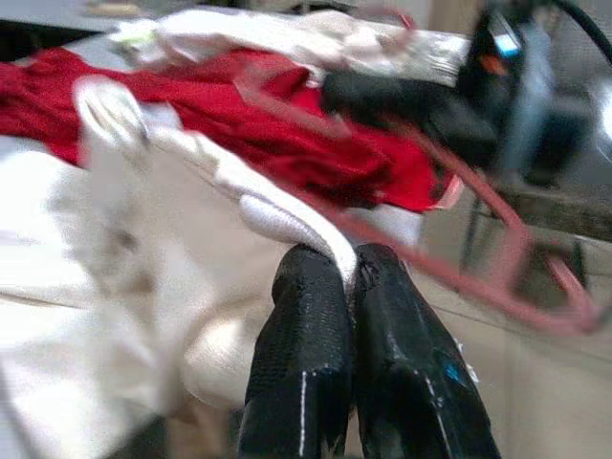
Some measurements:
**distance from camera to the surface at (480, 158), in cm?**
19.8 cm.

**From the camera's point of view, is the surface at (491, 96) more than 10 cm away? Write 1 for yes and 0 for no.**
1

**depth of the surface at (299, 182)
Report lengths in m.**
0.336 m.

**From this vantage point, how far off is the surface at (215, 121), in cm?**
38.9 cm.

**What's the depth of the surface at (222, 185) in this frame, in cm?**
11.3 cm.

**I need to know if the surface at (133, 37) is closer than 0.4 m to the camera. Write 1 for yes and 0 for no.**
0

